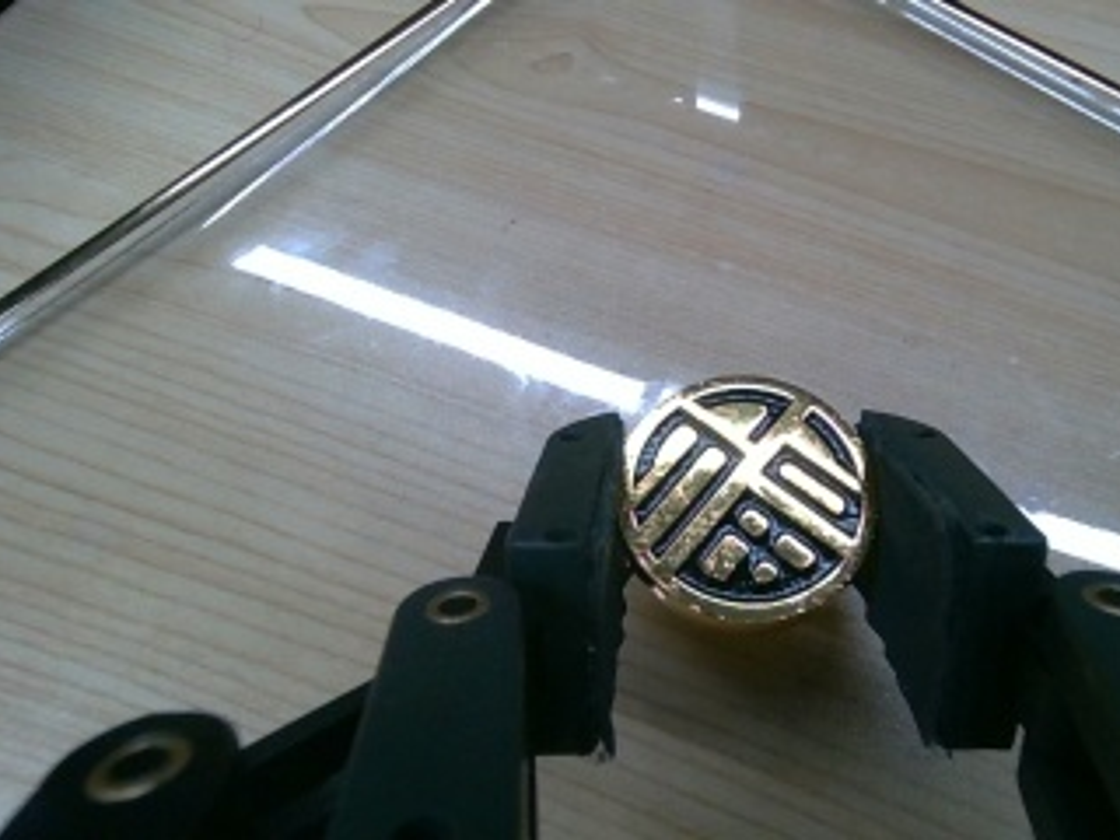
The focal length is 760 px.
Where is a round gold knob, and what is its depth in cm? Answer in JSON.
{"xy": [743, 516], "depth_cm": 8.9}
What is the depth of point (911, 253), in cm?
14.8
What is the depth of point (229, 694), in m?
0.112
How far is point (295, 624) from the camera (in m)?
0.117
